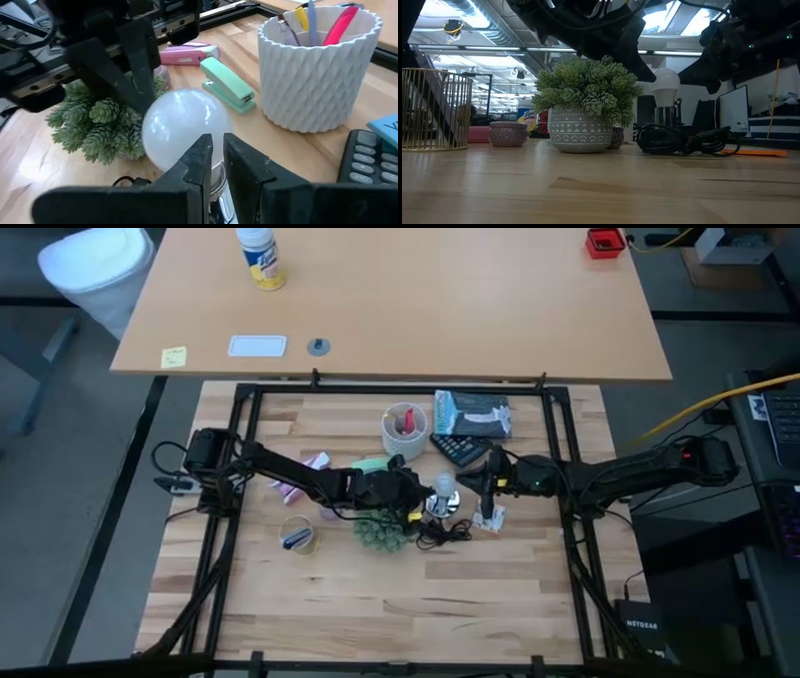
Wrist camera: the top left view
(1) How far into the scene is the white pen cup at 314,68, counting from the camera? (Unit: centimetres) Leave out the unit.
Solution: 19.4
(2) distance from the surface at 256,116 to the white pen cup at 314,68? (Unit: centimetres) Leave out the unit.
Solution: 12.1
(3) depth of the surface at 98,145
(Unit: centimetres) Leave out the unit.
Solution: 19.4
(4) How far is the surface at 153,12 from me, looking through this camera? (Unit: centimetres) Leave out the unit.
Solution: 17.9
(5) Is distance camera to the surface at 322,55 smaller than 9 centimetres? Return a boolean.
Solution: False
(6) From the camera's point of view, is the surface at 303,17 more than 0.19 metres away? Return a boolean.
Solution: True
